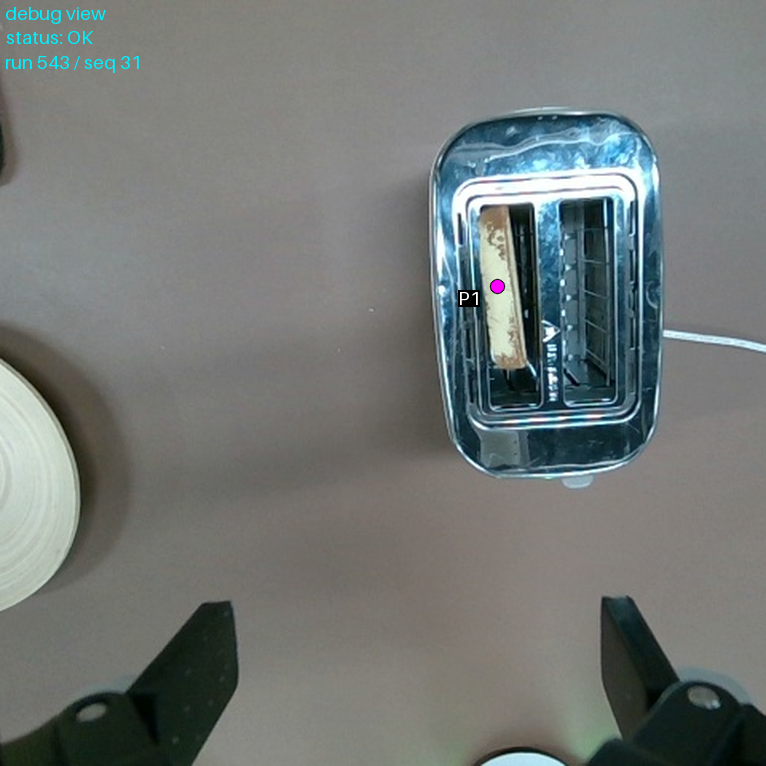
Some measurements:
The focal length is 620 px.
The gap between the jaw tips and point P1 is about 281mm.
